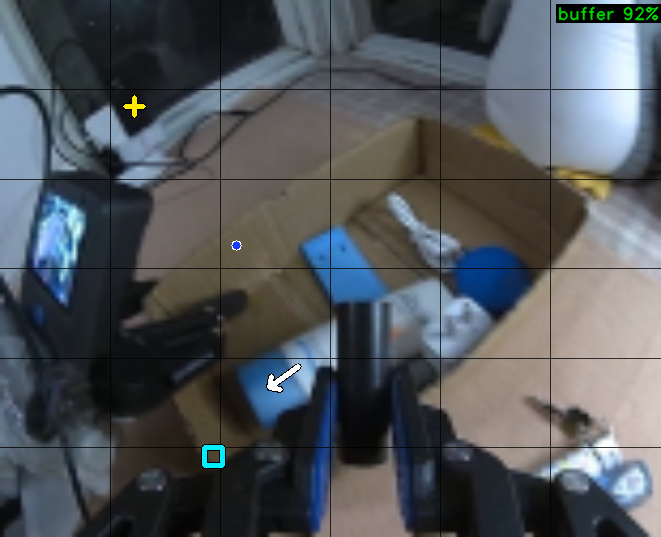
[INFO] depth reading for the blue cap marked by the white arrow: 20.2 centimeters
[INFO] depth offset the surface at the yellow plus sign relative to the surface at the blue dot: 14.7 centimeters
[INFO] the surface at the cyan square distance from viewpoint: 16.7 centimeters
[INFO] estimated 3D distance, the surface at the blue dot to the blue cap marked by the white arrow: 11.0 centimeters
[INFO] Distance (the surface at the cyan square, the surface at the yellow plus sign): 43.5 centimeters
